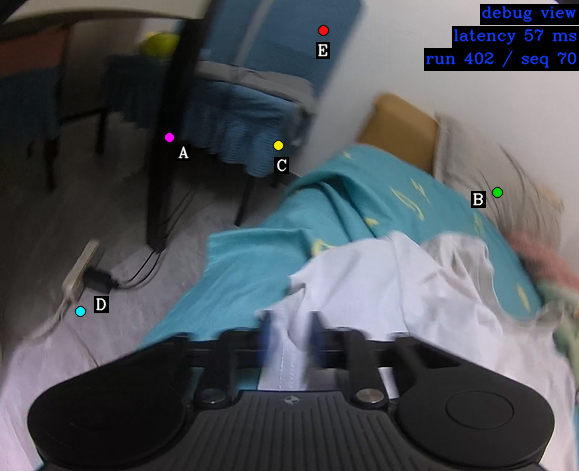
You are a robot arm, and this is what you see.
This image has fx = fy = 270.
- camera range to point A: 485mm
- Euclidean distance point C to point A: 317mm
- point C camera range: 708mm
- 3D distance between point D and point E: 1177mm
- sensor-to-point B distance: 641mm
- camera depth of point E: 760mm
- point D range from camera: 458mm
